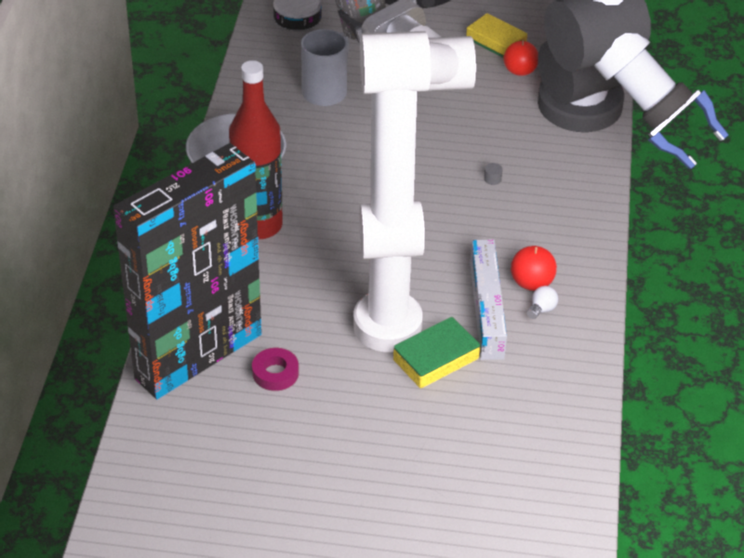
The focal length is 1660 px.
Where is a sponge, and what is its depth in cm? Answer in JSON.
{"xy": [436, 352], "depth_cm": 233.4}
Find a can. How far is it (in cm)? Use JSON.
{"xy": [297, 14], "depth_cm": 288.7}
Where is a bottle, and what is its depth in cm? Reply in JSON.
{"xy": [260, 147], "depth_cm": 240.5}
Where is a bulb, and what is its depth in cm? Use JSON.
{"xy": [542, 301], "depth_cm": 240.9}
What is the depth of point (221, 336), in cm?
232.4
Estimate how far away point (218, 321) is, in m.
2.298
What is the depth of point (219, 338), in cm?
232.3
